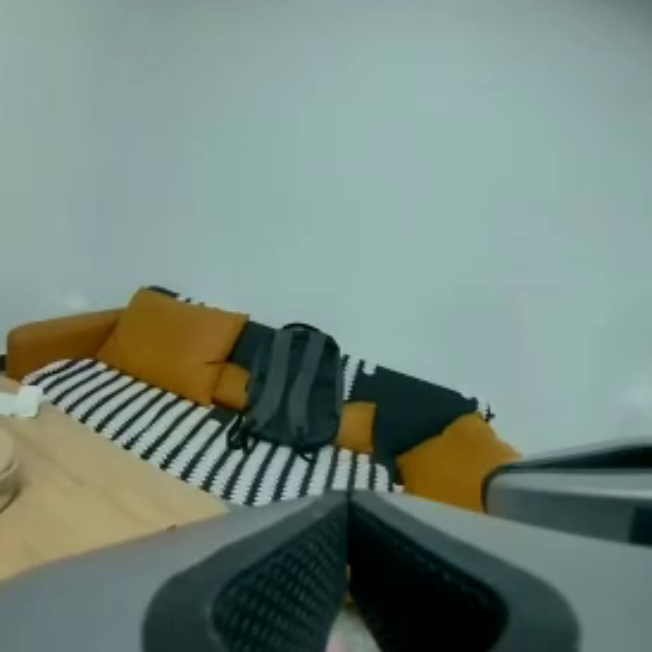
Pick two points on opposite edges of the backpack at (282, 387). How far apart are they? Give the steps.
Actual size ≈ 30.8 cm
Edges: (249, 383), (339, 394)
Apparent size = √((339 - 249)² + (394 - 383)²) = 91 px
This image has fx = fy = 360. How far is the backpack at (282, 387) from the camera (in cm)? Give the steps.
Depth = focal length · actual size / apparent size = 360 · 30.8 / 91 = 121.8 cm
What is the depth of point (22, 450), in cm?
61.8
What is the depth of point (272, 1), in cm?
130.1
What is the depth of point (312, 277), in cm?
138.8
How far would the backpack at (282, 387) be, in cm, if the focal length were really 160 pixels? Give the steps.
Depth = focal length · actual size / apparent size = 160 · 30.8 / 91 = 54.2 cm
